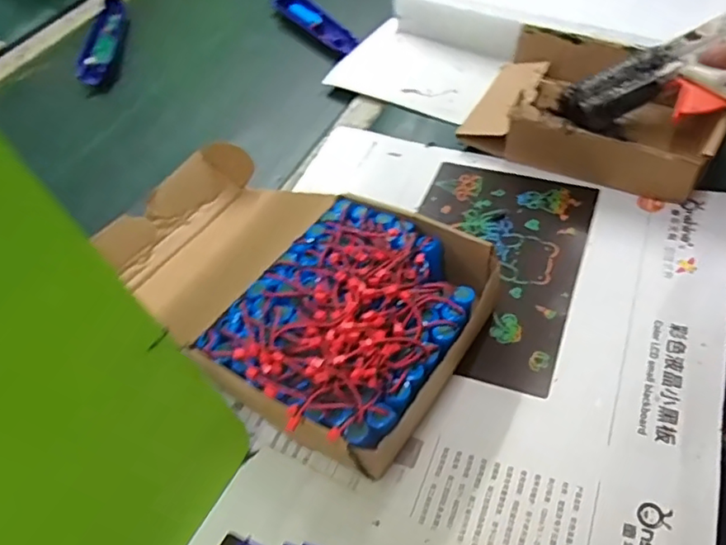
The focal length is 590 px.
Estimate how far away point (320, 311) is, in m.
0.40
